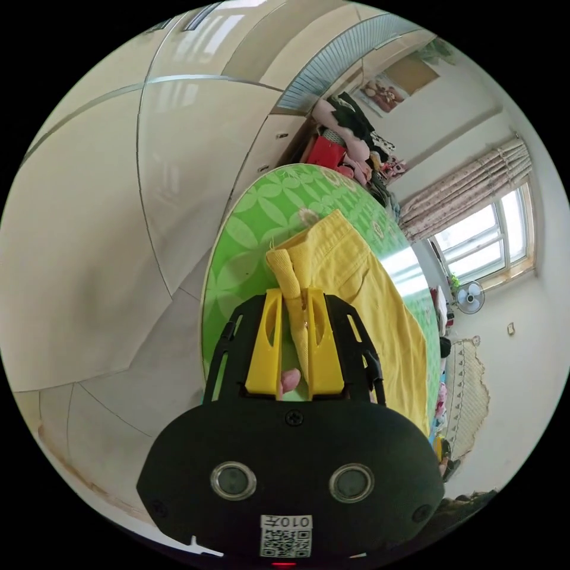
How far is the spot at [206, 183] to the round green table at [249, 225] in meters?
0.383 m
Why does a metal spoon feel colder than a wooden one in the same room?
Metal conducts heat away from your hand faster than wood does.
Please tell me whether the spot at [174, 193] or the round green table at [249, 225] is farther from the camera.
the spot at [174, 193]
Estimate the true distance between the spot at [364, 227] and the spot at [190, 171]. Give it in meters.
0.513 m
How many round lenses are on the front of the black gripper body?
Two
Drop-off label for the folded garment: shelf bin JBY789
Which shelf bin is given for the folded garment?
The folded garment goes in shelf bin JBY789.
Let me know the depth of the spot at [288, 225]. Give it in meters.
0.271 m
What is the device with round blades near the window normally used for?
Blowing air to cool people
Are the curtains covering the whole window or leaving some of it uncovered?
The curtains leave part of the window uncovered.
